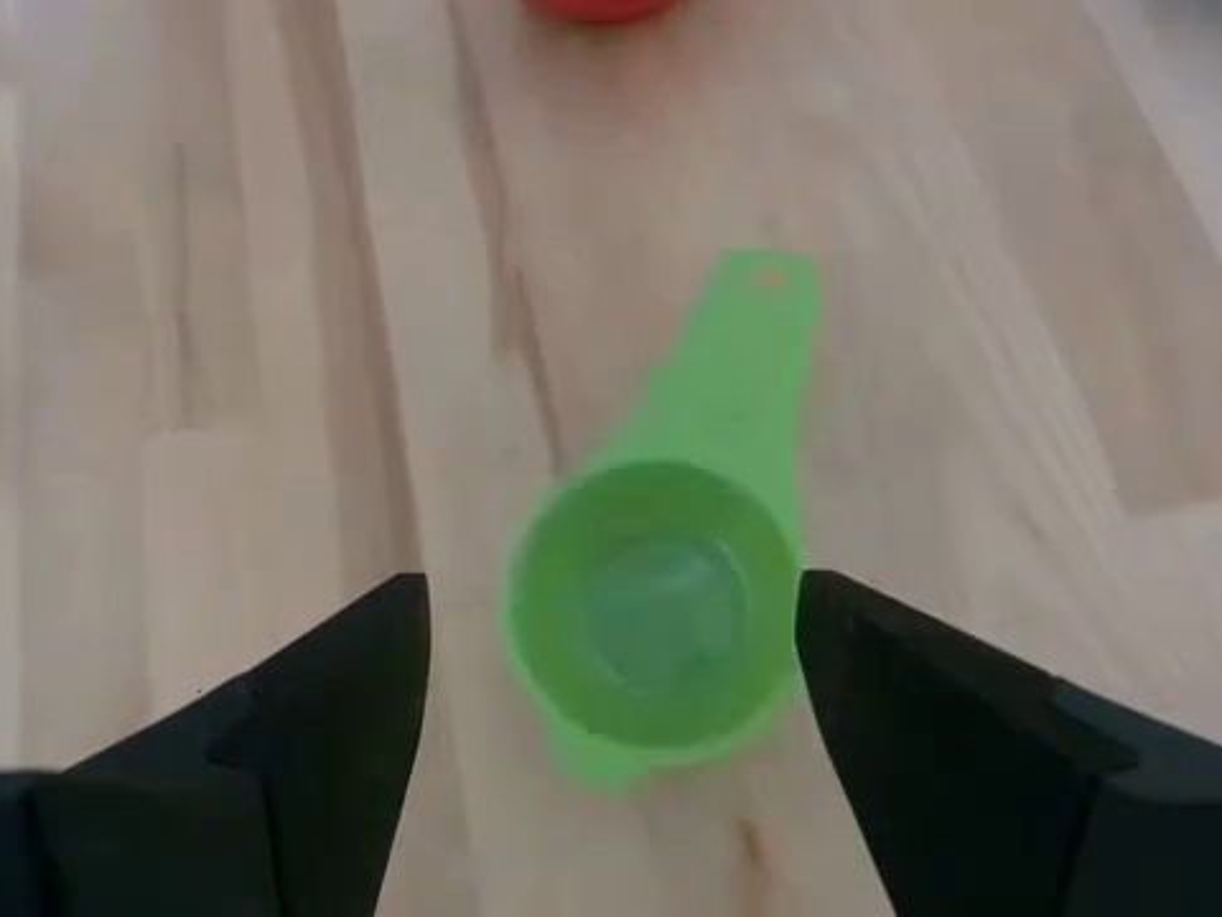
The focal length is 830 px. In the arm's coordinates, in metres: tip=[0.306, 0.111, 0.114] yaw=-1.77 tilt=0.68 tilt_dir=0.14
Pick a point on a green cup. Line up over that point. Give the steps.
Green cup: pixel (660, 551)
Spot straight below the gripper: (687, 650)
Error right in the image ~ -0.007 m
Error up in the image ~ 0.027 m
Image right, in the arm's axes = (cos(yaw), sin(yaw)) = (cos(-1.77), sin(-1.77)) = (-0.198, -0.980)
Image up, in the arm's axes = (-sin(yaw), cos(yaw)) = (0.980, -0.198)
Move = error right * image right + error up * image up = -0.007 * (-0.198, -0.980) + 0.027 * (0.980, -0.198) = (0.028, 0.002) m
New position = tip + move = (0.306, 0.111) + (0.028, 0.002) = (0.334, 0.113) m
Distance to move = sqrt(0.028**2 + 0.002**2) = 0.028 m
Already lined up (within 0.02 m)? 0.028 >= 0.02, so no
